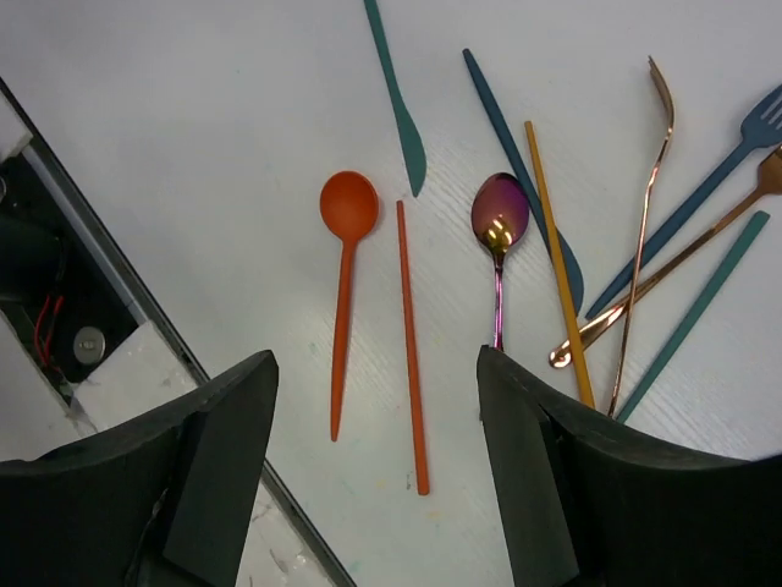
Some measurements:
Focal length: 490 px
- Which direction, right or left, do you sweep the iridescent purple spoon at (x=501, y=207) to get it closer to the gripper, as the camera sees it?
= left
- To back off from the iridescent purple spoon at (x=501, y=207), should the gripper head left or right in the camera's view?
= left
